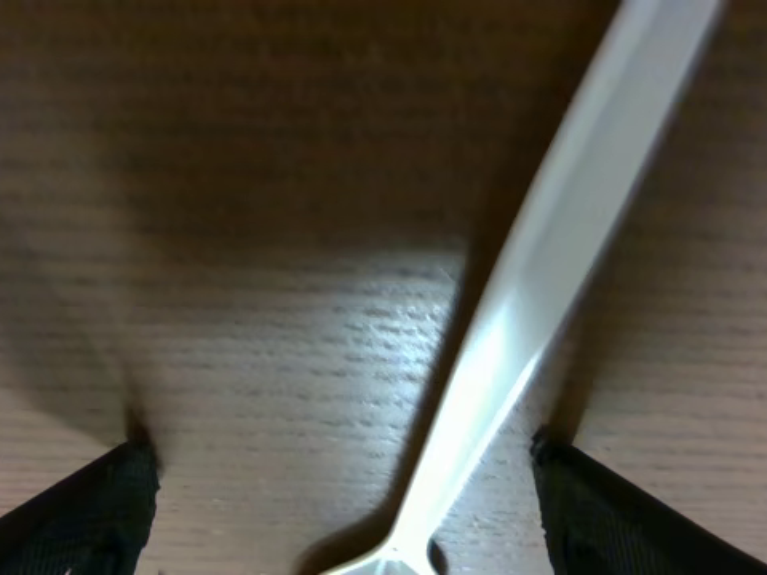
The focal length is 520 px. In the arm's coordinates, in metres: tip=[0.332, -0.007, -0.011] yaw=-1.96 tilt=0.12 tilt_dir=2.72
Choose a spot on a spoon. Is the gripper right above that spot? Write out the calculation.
Spoon: pixel (615, 118)
Where the gripper would land: (335, 466)
Gap right in the image ≈ 0.032 m
Gap up in the image ≈ 0.064 m
Image right, in the arm's axes = (cos(yaw), sin(yaw)) = (cos(-1.96), sin(-1.96)) = (-0.379, -0.925)
Image up, in the arm's axes = (-sin(yaw), cos(yaw)) = (0.925, -0.379)
Move = gap right × image right + gap up × image up = 0.032 × (-0.379, -0.925) + 0.064 × (0.925, -0.379) = (0.047, -0.054) m
New position = tip + move = (0.332, -0.007) + (0.047, -0.054) = (0.379, -0.061) m
Distance to move = √(0.047² + (-0.054)²) = 0.072 m
Lined up (within 0.02 m)? 0.072 ≥ 0.02, so no
